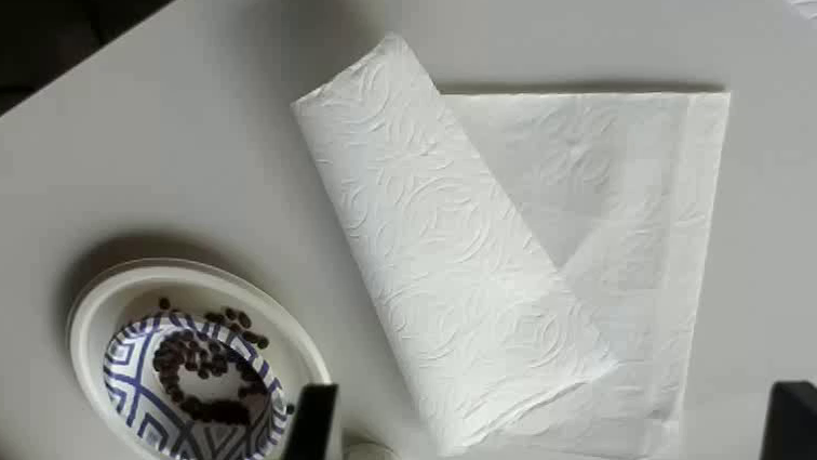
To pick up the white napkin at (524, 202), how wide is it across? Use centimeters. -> 23.3
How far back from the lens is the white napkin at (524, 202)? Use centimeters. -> 51.2
